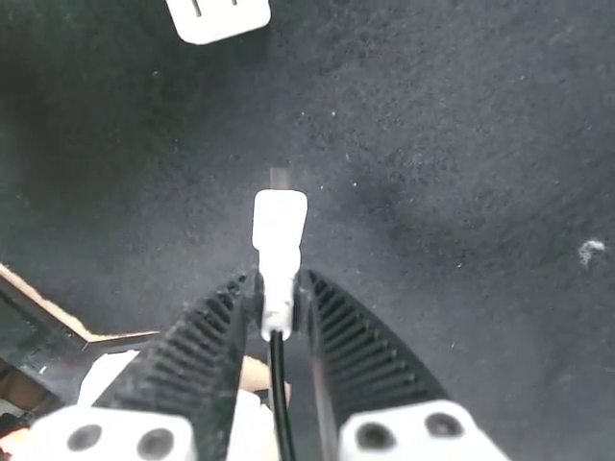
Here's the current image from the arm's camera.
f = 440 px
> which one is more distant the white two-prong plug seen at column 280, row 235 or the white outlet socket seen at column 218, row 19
white outlet socket
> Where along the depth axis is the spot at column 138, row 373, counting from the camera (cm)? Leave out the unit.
8.8
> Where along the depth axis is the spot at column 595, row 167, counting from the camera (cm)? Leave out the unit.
17.3
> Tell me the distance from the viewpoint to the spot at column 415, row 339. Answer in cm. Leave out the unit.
20.9
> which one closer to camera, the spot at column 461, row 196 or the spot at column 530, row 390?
spot at column 461, row 196
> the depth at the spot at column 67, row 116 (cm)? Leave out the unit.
16.8
